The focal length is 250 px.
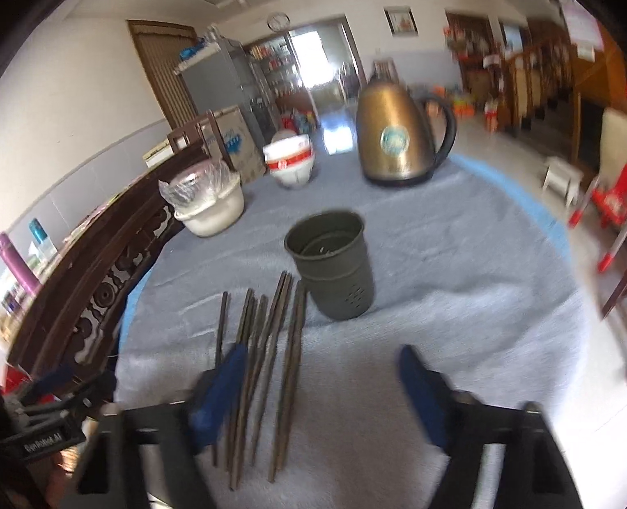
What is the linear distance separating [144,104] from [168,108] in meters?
0.343

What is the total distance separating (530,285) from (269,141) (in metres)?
3.182

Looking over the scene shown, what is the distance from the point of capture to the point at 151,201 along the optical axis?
62.6 centimetres

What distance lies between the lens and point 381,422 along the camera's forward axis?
175 millimetres

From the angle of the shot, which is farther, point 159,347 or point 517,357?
point 159,347

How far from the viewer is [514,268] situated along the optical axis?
9.78 inches

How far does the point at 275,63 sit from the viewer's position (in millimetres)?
3492

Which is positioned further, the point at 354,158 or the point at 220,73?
the point at 220,73

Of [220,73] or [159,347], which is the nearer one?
[159,347]

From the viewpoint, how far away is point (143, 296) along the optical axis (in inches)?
17.70

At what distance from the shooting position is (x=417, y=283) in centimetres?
28.1

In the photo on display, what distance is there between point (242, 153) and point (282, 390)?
7.605 ft

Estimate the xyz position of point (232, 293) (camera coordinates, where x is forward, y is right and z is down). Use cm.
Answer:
(36.9, -12.4, 5.8)

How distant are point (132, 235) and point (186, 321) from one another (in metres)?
0.383

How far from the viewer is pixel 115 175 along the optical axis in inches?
53.90

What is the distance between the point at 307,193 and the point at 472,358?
47.8 centimetres

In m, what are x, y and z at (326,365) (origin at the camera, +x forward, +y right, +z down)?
(0.235, 0.012, 0.110)

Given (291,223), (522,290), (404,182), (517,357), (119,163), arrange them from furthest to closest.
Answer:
(119,163), (291,223), (404,182), (522,290), (517,357)

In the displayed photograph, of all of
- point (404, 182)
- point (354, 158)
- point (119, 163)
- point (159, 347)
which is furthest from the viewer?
point (119, 163)

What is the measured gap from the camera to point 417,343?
0.729 ft

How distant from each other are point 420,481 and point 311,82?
5.068m

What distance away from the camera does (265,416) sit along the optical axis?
0.206 m

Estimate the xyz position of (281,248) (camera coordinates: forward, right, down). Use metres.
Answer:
(0.424, -0.054, -0.011)
